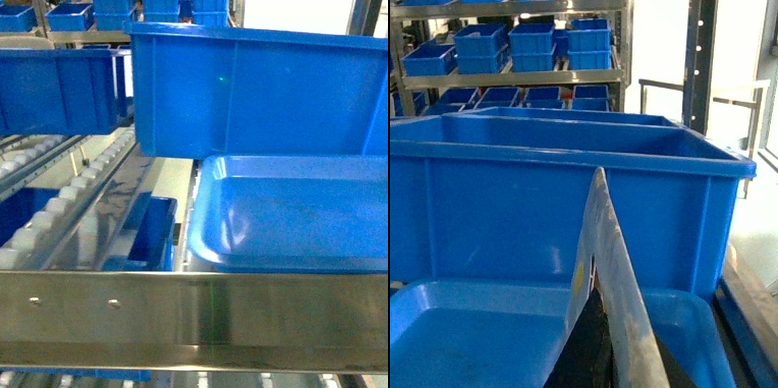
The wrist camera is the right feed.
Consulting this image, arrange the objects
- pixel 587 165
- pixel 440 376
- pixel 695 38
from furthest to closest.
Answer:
1. pixel 695 38
2. pixel 587 165
3. pixel 440 376

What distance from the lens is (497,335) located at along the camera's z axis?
1.327 ft

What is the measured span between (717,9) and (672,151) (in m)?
0.42

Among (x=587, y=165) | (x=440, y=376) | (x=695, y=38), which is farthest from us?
(x=695, y=38)

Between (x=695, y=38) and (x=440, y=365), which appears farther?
(x=695, y=38)

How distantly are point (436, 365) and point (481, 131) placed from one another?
1.711 feet

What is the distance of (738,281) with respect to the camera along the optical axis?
445mm

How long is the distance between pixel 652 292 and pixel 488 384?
191 millimetres

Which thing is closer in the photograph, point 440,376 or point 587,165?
point 440,376

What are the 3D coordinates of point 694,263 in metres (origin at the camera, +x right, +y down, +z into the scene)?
(0.121, 0.077, 0.449)

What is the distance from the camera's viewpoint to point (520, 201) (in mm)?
435

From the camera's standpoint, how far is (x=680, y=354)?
1.258 ft

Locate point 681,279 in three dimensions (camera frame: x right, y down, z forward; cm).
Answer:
(11.0, 9.6, 45.7)

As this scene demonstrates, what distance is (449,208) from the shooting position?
0.44m

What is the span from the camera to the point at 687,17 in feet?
3.49

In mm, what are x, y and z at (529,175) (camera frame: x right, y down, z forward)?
(-56, -19, 426)

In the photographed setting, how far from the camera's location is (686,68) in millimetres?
1098

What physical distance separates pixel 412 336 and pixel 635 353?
15.52 inches

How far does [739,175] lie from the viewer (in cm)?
40.4

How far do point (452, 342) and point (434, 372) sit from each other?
0.04 m

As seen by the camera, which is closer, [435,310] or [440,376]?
[440,376]

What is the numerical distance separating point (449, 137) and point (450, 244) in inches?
14.47

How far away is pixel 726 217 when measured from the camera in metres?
0.43
